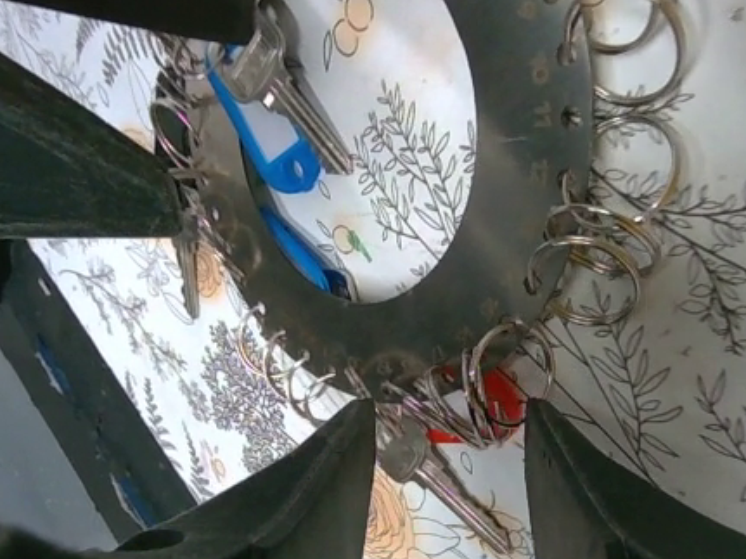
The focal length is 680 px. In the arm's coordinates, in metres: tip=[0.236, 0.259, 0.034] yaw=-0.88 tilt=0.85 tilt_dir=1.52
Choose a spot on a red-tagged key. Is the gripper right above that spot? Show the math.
Red-tagged key: pixel (506, 400)
Where the gripper would land: (497, 387)
Error right in the picture ~ 0.002 m
Error up in the picture ~ -0.004 m
Picture right, in the arm's axes = (cos(yaw), sin(yaw)) = (cos(-0.88), sin(-0.88)) = (0.637, -0.771)
Picture up, in the arm's axes = (-sin(yaw), cos(yaw)) = (0.771, 0.637)
Move = error right * picture right + error up * picture up = 0.002 * (0.637, -0.771) + (-0.004) * (0.771, 0.637) = (-0.002, -0.004) m
Goal = tip + move = (0.236, 0.259) + (-0.002, -0.004) = (0.234, 0.255) m
Length of the move = sqrt((-0.002)**2 + (-0.004)**2) = 0.004 m
Lined up (within 0.02 m)? 0.004 < 0.02, so yes
